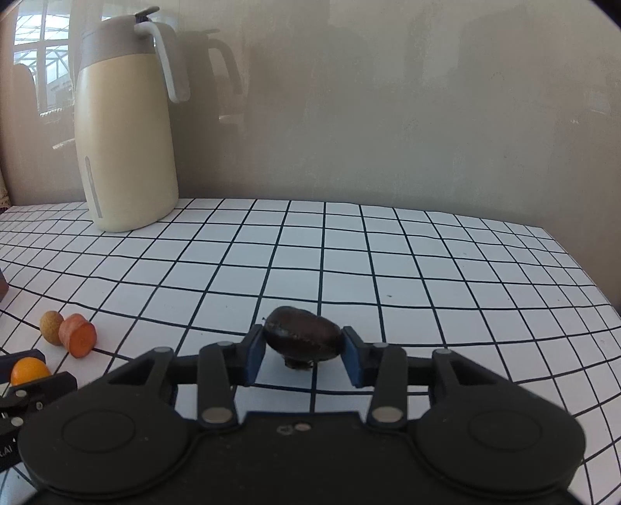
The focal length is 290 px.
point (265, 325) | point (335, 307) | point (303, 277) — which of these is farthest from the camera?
point (303, 277)

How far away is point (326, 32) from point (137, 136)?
0.263 m

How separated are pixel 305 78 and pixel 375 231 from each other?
21.6 cm

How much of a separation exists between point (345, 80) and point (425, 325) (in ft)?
1.003

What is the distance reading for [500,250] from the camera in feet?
0.976

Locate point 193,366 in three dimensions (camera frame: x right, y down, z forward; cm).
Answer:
(-3.6, 3.4, 8.7)

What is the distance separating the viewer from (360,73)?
1.009 ft

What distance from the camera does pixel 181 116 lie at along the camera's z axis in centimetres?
35.2

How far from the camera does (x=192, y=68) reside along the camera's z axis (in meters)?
0.313

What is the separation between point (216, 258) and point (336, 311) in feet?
0.420

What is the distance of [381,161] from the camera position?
1.214ft

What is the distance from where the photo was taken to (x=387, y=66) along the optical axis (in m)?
0.297

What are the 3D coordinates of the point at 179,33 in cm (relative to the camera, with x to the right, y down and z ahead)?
(-17.4, -32.3, 28.1)

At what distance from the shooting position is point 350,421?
0.055 metres

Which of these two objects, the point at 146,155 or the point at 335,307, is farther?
the point at 146,155

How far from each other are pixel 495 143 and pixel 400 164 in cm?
15.7

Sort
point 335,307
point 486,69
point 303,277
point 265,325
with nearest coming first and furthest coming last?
1. point 265,325
2. point 335,307
3. point 303,277
4. point 486,69

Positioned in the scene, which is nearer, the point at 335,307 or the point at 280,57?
the point at 335,307

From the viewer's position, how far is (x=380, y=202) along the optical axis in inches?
15.83

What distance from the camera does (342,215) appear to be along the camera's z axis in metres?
0.351

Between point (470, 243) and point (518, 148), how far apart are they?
7.68 inches

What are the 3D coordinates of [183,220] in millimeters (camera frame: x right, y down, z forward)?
(-150, -53, 335)

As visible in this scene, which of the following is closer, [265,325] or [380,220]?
[265,325]
